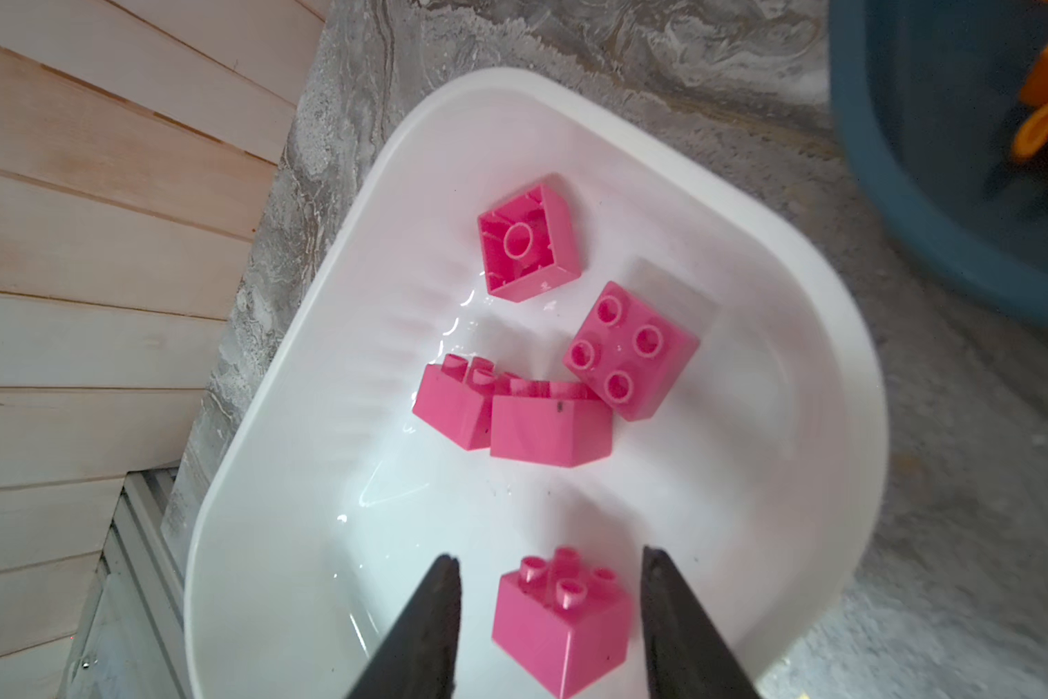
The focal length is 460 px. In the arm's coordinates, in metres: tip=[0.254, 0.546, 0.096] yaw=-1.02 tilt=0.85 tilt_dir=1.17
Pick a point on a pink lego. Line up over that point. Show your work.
Pink lego: at (562, 626)
Going straight down, the gripper lands at: (660, 513)
Offset right in the picture ≈ -0.018 m
Offset up in the picture ≈ -0.024 m
Picture right, in the arm's axes = (cos(yaw), sin(yaw)) = (cos(-1.02), sin(-1.02)) = (0.523, -0.852)
Picture up, in the arm's axes = (-sin(yaw), cos(yaw)) = (0.852, 0.523)
Move = offset right × picture right + offset up × picture up = -0.018 × (0.523, -0.852) + (-0.024) × (0.852, 0.523) = (-0.030, 0.003) m
New position = tip + move = (0.254, 0.546) + (-0.030, 0.003) = (0.224, 0.549) m
Distance to move = √((-0.030)² + 0.003²) = 0.030 m
Lined up to begin with (within 0.02 m)? 0.030 ≥ 0.02, so no
